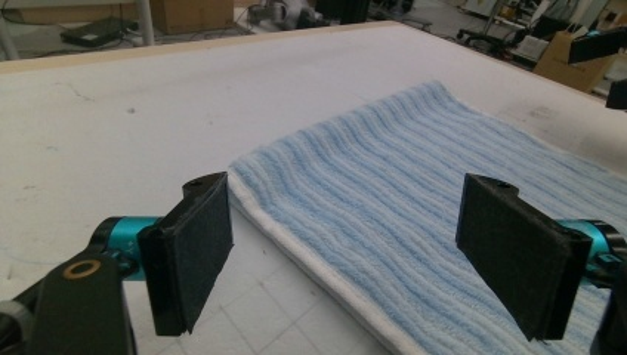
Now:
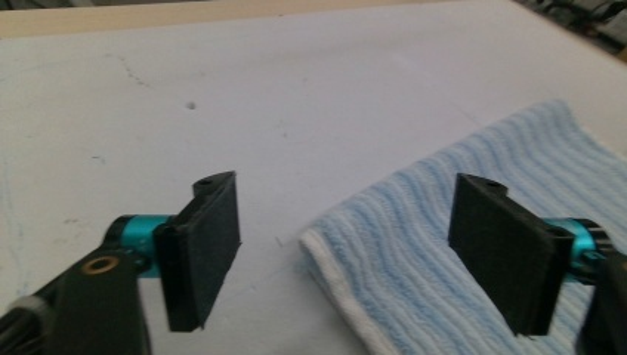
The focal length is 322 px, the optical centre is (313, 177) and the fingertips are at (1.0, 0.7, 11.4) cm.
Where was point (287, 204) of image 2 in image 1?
[211, 163]
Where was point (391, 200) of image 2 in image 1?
[289, 146]
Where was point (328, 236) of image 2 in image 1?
[238, 170]
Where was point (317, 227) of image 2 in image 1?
[231, 166]
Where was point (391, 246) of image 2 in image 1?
[291, 176]
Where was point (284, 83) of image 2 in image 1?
[211, 91]
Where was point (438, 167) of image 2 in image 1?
[330, 125]
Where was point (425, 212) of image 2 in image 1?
[321, 155]
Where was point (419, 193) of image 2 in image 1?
[314, 141]
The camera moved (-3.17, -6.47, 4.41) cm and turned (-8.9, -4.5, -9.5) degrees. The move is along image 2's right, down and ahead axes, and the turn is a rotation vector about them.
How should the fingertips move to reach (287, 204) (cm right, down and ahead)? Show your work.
Same point in image 1: (211, 163)
Lens distortion: small
Corrected for the turn = (211, 163) rotated by (8.9, 4.5, 9.5) degrees = (244, 98)
Shift in y = 98 - 204 = -106 px
Pixels from centre = 98 - 177 = -79 px
Depth = (focal length × move down - pixels from centre × move ahead) / shift = (322 × (-6.47) - (-79) × 4.41) / (-106) = (-2083.34 - (-348.39)) / (-106) = -1734.95 / (-106) = 16.4 cm
Right of the camera = (x - centre x) × depth / focal length = (287 - 313) × 16.4 / 322 = -1.3 cm
Down from the camera = (y - centre y) × depth / focal length = (204 - 177) × 16.4 / 322 = 1.4 cm
Offset = (right, down, depth) - fingertips = (-1.3, 1.4, 16.4) - (1.0, 0.7, 11.4) = (-2.3, 0.7, 5.0) cm
Between the fingers? no
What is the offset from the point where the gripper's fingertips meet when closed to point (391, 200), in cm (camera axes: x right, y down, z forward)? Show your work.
Same point in image 1: (289, 146)
Lens distortion: small
Corrected for the turn = (289, 146) rotated by (8.9, 4.5, 9.5) degrees = (324, 93)
Shift in y = 93 - 200 = -107 px
Pixels from centre = 93 - 177 = -84 px
Depth = (focal length × move down - pixels from centre × move ahead) / shift = (322 × (-6.47) - (-84) × 4.41) / (-107) = (-2083.34 - (-370.44)) / (-107) = -1712.9 / (-107) = 16.0 cm
Right of the camera = (x - centre x) × depth / focal length = (391 - 313) × 16.0 / 322 = 3.9 cm
Down from the camera = (y - centre y) × depth / focal length = (200 - 177) × 16.0 / 322 = 1.1 cm
Offset = (right, down, depth) - fingertips = (3.9, 1.1, 16.0) - (1.0, 0.7, 11.4) = (2.9, 0.4, 4.6) cm
Between the fingers? no
